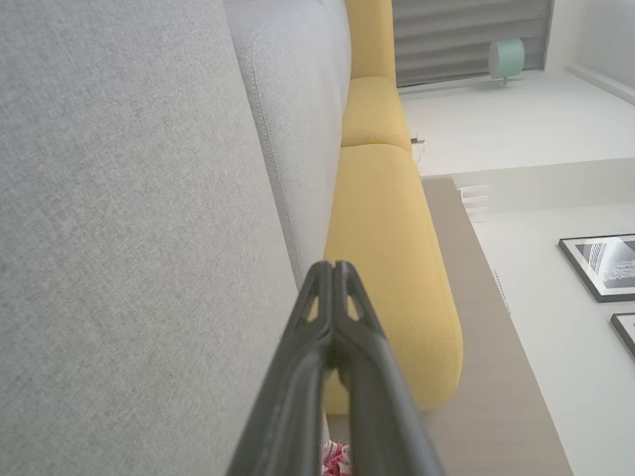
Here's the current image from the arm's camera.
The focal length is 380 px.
distance camera to the spot at pixel (116, 444) (cm): 17.7
distance camera to the spot at pixel (71, 34) (cm): 16.6
nearer the camera, the spot at pixel (348, 39) or the spot at pixel (269, 210): spot at pixel (269, 210)
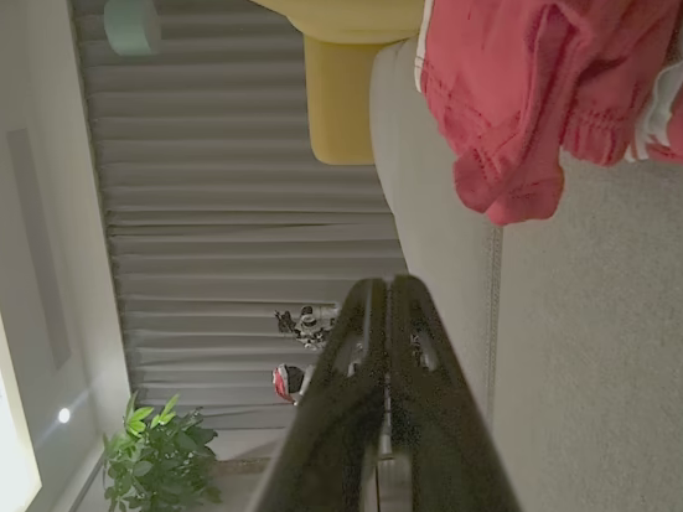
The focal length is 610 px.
distance camera to the spot at pixel (87, 57) (cm): 377.6
distance camera to the potted plant at (160, 465) (cm): 366.7
nearer the camera, the spot at pixel (355, 372) or the spot at pixel (233, 172): spot at pixel (355, 372)
